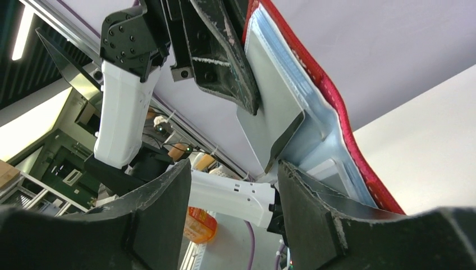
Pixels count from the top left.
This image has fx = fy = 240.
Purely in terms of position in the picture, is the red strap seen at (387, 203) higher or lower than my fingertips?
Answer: lower
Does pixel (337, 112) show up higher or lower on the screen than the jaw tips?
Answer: higher
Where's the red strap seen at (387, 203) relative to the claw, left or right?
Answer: right
